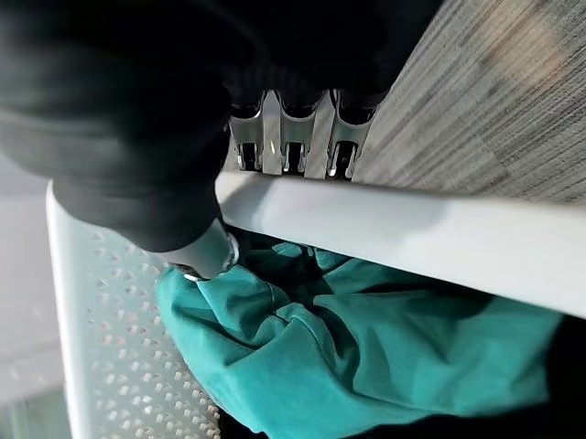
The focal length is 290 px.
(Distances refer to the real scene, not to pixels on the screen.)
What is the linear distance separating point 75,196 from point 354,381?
103mm

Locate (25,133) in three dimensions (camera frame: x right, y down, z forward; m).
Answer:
(-0.041, -0.016, 0.047)

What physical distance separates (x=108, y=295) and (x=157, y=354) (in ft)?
0.182

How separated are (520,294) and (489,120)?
2.589ft

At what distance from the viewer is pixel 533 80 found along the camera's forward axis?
0.584 m

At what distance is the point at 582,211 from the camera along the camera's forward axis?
6.1cm

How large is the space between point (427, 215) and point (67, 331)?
17.7 centimetres

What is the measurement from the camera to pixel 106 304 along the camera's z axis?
163 millimetres

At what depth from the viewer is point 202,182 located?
0.068 m

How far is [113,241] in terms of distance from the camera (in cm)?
15.7

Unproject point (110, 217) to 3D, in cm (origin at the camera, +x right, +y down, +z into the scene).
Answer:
(-3.7, -0.4, 6.5)

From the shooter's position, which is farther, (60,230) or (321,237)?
(60,230)

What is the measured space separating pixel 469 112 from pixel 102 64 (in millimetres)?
858

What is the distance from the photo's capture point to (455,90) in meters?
0.710

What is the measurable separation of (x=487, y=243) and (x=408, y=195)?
0.021 m

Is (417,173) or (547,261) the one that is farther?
(417,173)

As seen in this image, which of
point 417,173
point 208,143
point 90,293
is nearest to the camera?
point 208,143

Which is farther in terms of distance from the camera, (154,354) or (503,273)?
(154,354)

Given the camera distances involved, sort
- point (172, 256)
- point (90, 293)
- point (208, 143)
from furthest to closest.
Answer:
point (90, 293)
point (172, 256)
point (208, 143)

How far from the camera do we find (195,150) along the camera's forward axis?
6.0 cm

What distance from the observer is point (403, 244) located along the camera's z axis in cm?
7.7

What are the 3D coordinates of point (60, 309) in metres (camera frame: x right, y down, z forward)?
(-0.112, 0.039, 0.150)

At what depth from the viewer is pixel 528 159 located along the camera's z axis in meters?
0.624
